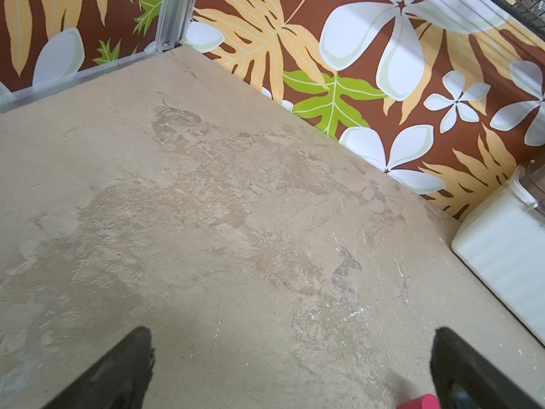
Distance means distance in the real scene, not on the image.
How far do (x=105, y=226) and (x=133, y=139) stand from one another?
0.10 m

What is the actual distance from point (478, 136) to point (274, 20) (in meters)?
0.41

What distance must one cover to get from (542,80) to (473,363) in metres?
0.54

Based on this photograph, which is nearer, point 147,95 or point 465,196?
point 147,95

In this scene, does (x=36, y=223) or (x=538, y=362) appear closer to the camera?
(x=36, y=223)

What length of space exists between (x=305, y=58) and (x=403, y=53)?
16.4 cm

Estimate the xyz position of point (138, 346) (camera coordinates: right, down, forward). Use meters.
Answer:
(-0.040, 0.040, 0.093)

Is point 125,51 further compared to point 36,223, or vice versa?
point 125,51

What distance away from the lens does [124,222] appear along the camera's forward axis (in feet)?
0.80

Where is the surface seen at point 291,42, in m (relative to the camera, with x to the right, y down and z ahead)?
(0.034, -0.266, 0.480)

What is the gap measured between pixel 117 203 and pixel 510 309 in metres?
0.53

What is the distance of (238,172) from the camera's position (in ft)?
1.12

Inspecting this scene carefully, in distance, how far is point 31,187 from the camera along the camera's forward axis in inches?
9.06

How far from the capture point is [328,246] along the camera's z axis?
13.08 inches

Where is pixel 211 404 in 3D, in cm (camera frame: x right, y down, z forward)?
(-3.8, 11.9, 19.5)

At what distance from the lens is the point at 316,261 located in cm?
31.0

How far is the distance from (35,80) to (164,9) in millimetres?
238

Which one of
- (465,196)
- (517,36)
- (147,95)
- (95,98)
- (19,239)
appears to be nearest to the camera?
(19,239)

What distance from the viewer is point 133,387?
91mm

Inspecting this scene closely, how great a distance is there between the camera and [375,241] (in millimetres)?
377

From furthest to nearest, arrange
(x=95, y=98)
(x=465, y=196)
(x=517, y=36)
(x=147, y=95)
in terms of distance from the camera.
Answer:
(x=465, y=196) → (x=517, y=36) → (x=147, y=95) → (x=95, y=98)

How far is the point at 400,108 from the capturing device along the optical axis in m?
0.49

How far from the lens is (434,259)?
414 millimetres
